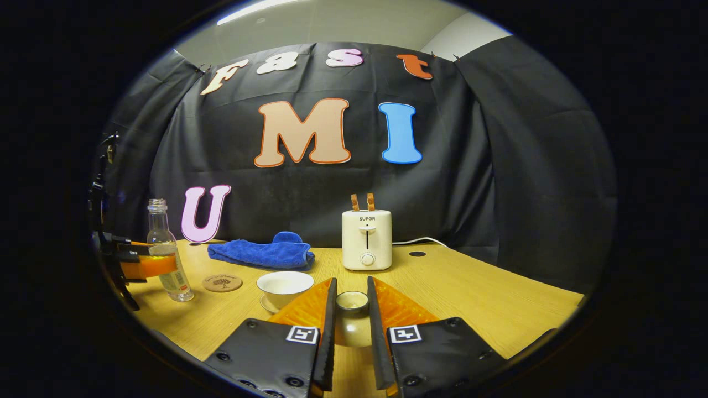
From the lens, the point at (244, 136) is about 0.631 m away.
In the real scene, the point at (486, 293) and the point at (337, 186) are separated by 0.636 m, point to point.
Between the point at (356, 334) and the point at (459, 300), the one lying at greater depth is the point at (459, 300).
